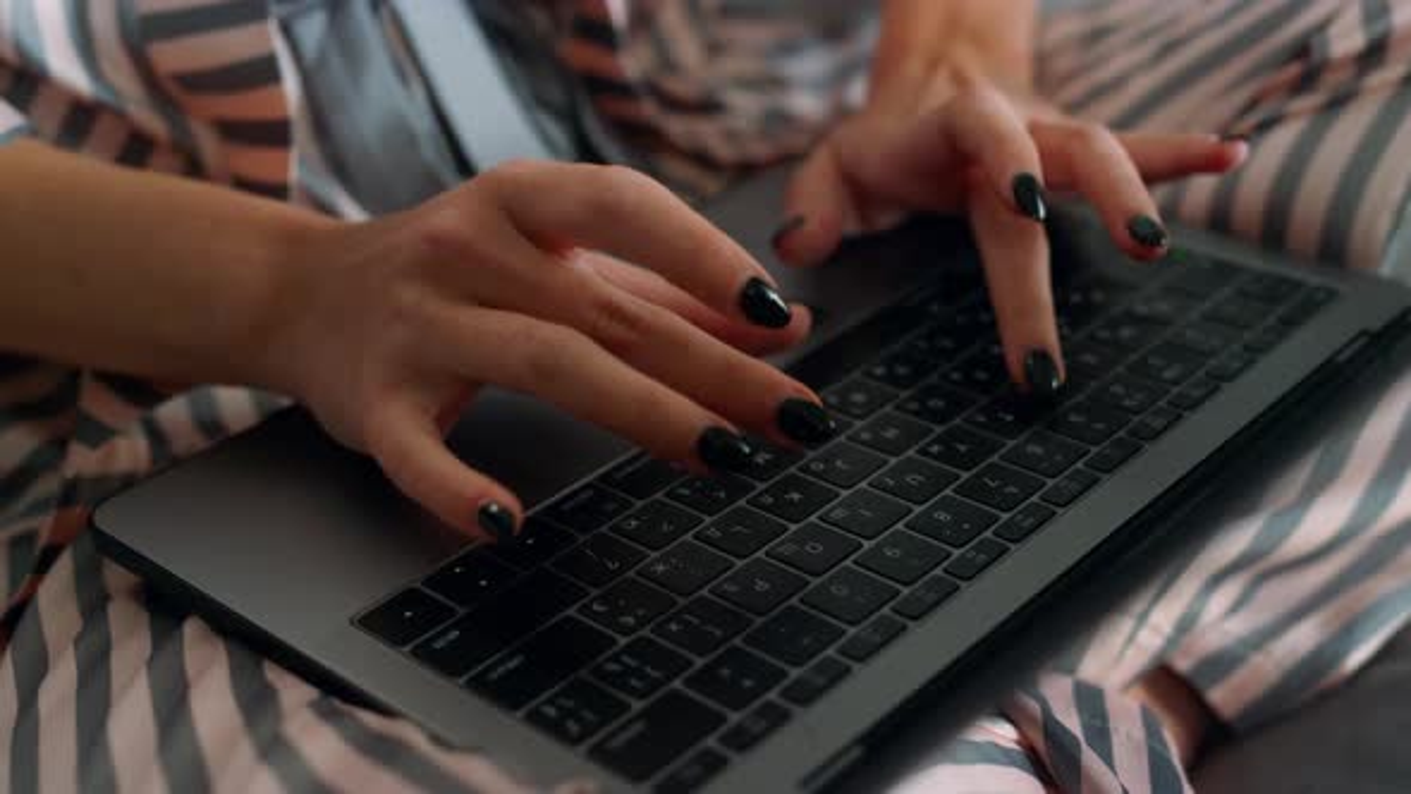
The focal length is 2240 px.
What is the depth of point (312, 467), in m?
0.543
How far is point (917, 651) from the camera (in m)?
0.462
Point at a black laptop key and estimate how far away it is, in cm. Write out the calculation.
Location: (656, 735)
Opposite edges: (599, 761), (713, 709)
Size in pixels = √((713 - 599)² + (761 - 709)²) = 125 px
Actual size ≈ 2.5 cm
Depth = focal length × actual size / size in pixels = 2240 × 2.5 / 125 = 44.8 cm
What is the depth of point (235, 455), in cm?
55.1
